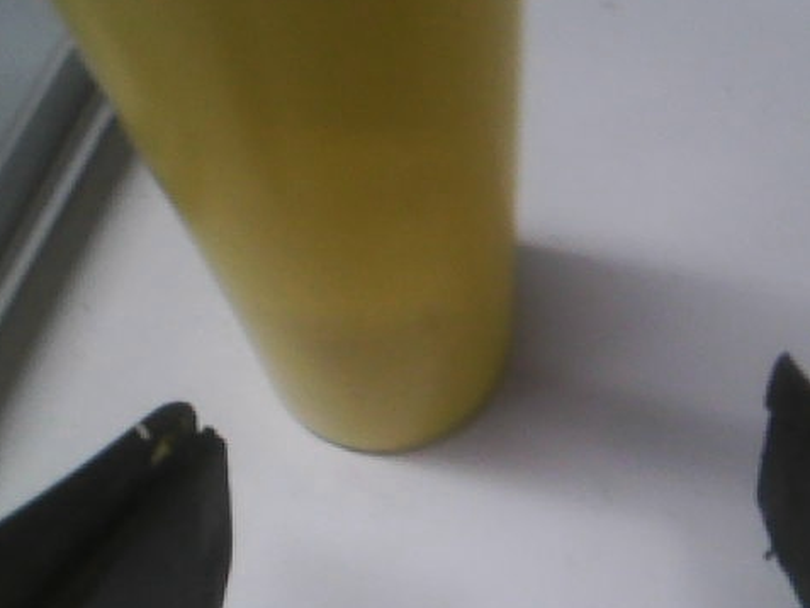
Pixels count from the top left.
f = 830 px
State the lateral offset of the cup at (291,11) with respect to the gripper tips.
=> Estimate: 0.022 metres to the left.
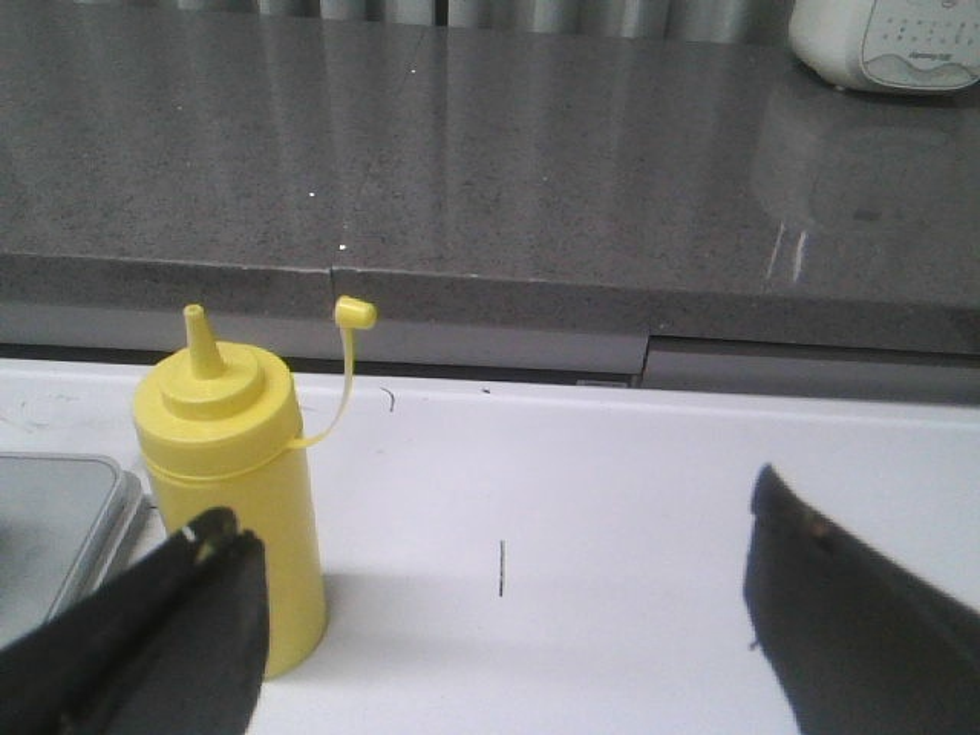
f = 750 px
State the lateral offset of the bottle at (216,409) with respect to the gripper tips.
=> Estimate: 0.103 metres to the left.
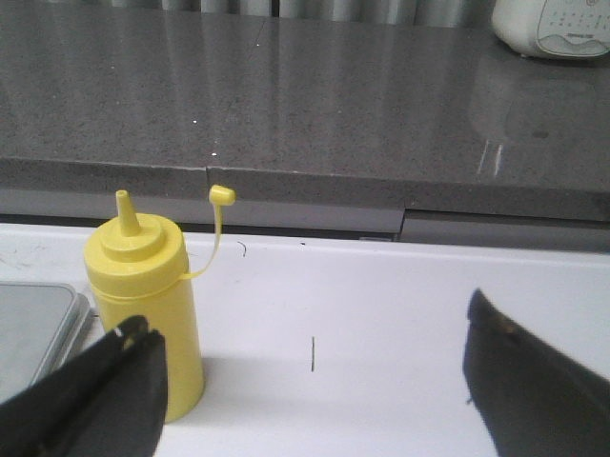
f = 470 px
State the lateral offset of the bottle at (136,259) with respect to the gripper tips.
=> Estimate: 0.103 metres to the left.
